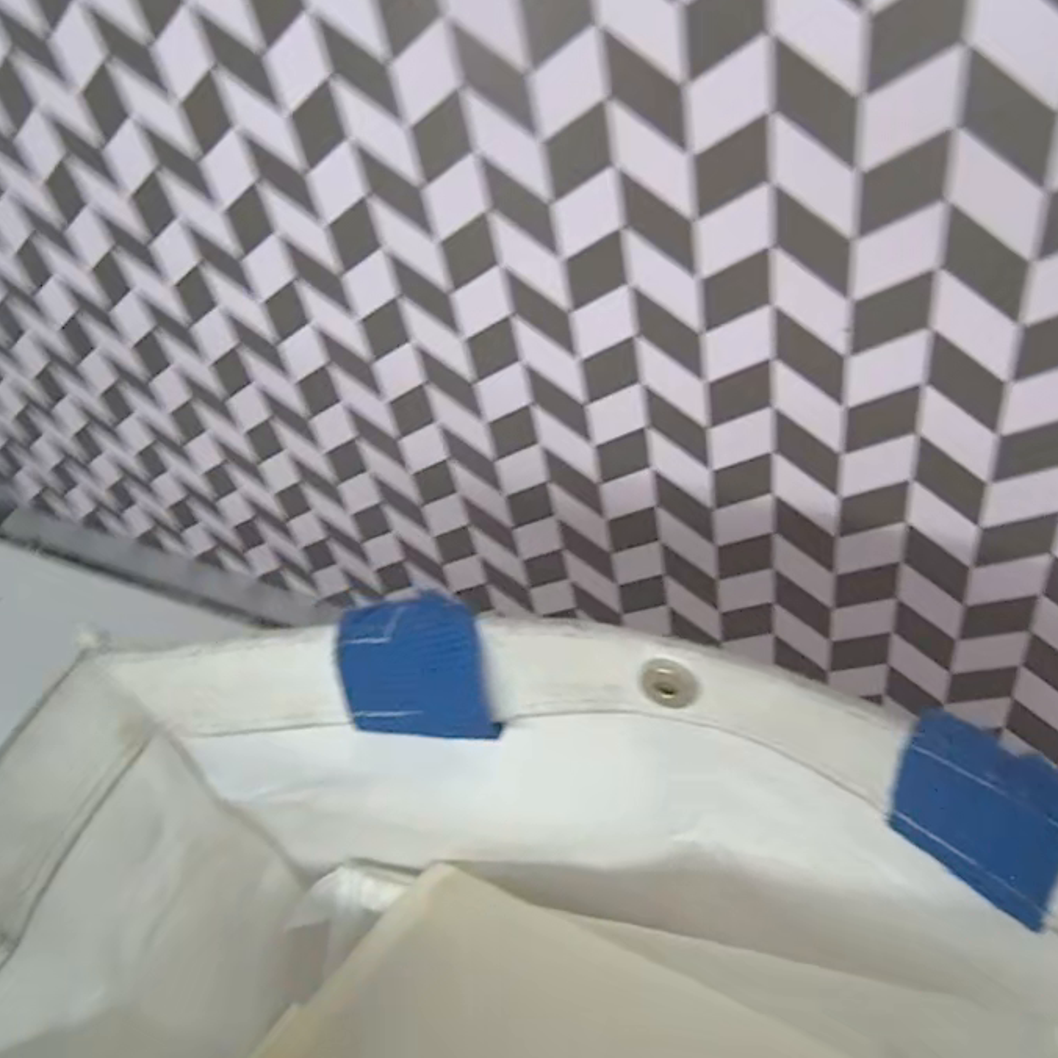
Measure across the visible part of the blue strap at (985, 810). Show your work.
Actual size ≈ 2.9 cm
Edges: (954, 873), (1015, 753)
Size in the image = sqrt((1015 - 954)^2 + (873 - 753)^2) = 135 px
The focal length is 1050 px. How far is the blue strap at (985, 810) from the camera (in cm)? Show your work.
Distance = focal length * actual size / size in the image = 1050 * 2.9 / 135 = 22.6 cm
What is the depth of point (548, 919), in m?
0.297
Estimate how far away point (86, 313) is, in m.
0.491
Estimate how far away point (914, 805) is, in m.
0.243
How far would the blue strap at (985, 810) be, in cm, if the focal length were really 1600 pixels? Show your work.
Distance = focal length * actual size / size in the image = 1600 * 2.9 / 135 = 34.4 cm
